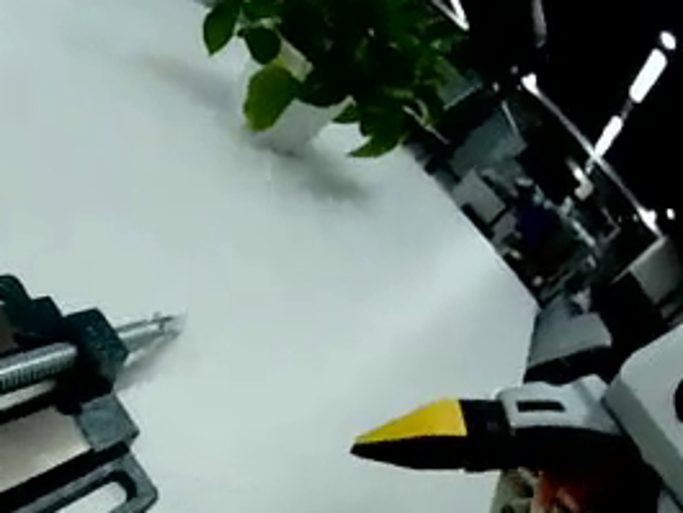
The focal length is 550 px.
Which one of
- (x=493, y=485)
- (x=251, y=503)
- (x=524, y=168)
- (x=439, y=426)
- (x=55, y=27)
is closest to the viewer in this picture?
(x=439, y=426)

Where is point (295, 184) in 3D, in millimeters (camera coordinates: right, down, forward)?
(-59, -95, 707)

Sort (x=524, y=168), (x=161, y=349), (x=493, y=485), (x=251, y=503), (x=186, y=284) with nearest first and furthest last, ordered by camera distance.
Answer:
1. (x=251, y=503)
2. (x=161, y=349)
3. (x=186, y=284)
4. (x=493, y=485)
5. (x=524, y=168)

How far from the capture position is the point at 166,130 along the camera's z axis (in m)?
0.537

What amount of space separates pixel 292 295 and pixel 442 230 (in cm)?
87.1

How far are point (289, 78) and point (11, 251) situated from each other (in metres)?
0.477

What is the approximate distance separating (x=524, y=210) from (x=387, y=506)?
16.281ft

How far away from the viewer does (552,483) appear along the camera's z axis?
0.244 metres

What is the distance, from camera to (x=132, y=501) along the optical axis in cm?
20.0

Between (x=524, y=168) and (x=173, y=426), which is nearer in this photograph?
(x=173, y=426)

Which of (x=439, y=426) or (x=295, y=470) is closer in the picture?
(x=439, y=426)

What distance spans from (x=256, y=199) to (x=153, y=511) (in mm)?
394

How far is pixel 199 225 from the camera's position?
1.435 ft

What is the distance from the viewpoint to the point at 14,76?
0.397 metres

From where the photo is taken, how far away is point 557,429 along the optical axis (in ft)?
0.727

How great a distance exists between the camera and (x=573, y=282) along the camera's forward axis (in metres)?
5.091

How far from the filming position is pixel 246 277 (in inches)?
16.93

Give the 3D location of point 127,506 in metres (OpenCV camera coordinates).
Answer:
(-0.089, 0.102, 0.196)

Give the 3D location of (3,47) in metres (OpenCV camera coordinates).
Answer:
(-0.310, -0.216, 0.423)

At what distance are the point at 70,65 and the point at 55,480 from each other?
464mm

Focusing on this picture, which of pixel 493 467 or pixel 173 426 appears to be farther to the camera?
pixel 173 426

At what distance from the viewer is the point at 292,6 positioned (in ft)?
2.150

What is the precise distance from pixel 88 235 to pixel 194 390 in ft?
0.403
